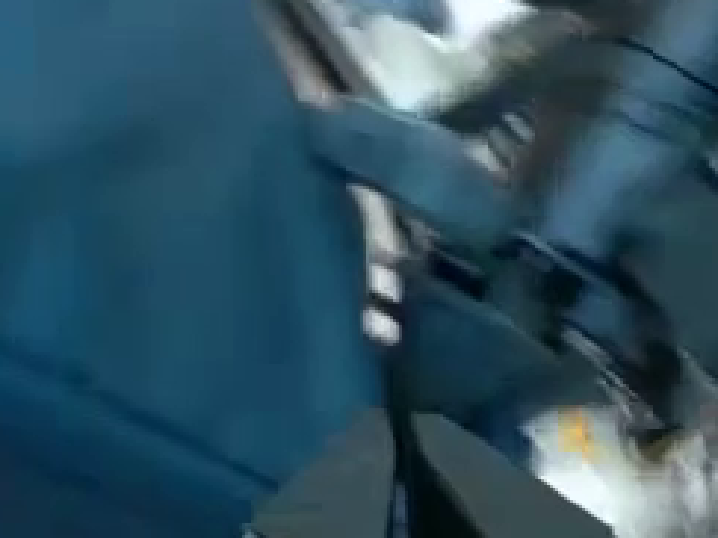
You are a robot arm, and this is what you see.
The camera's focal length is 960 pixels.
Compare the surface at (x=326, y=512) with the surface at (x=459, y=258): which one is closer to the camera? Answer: the surface at (x=326, y=512)
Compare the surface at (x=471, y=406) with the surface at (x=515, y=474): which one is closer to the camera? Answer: the surface at (x=515, y=474)
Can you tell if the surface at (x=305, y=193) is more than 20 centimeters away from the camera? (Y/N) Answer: Y
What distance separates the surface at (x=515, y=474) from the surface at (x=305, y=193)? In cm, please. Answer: around 19.3 centimeters
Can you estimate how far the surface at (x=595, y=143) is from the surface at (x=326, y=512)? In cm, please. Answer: around 22.5 centimeters
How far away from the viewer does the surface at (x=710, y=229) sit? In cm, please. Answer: around 27.1 centimeters
